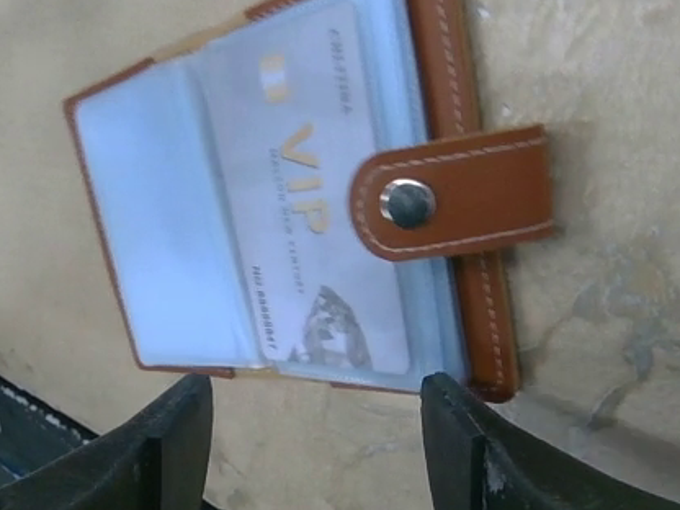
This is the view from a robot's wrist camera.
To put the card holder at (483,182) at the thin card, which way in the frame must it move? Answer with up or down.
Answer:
Up.
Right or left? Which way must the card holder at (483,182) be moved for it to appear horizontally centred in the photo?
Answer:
Left.
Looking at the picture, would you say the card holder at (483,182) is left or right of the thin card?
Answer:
Right.
